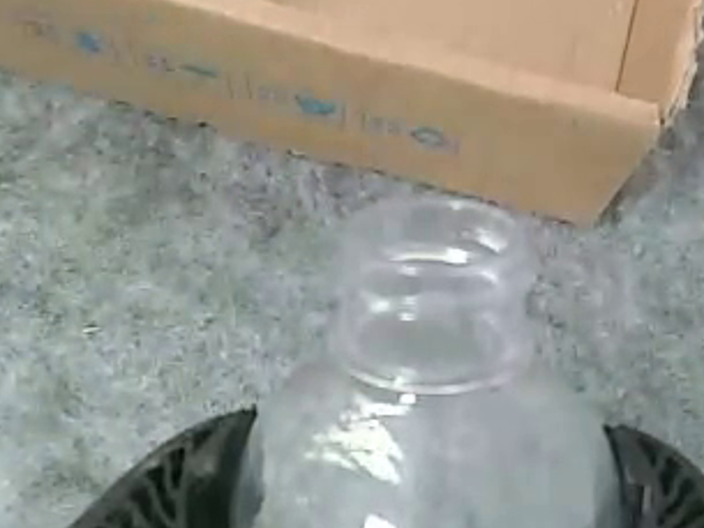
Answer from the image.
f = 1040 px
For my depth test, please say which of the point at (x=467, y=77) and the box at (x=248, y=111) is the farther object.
box at (x=248, y=111)
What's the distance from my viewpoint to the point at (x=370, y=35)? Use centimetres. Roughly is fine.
17
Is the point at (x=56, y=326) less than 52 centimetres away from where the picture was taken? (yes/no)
Yes
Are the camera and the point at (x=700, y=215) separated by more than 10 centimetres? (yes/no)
Yes
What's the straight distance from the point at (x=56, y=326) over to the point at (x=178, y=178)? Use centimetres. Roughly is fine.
4
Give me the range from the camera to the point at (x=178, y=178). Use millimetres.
225
